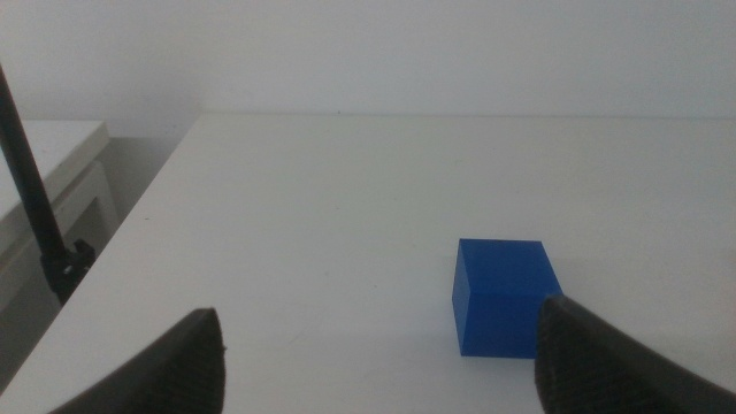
What depth would a depth sensor at the camera report for the blue cube at column 505, row 296?
A. 28.2 cm B. 40.3 cm C. 19.8 cm
A
Let me know the depth of point column 622, row 269.
A. 21.0 cm B. 38.1 cm
B
I want to know how far point column 485, row 214 is from the camera.
A. 44.6 cm B. 138.9 cm C. 78.7 cm
A
Quick one: point column 298, row 130 nearer the lens than point column 731, row 319?
A. No B. Yes
A
Is it the case that point column 549, row 147 lies farther from the camera than point column 596, row 253?
A. No B. Yes
B
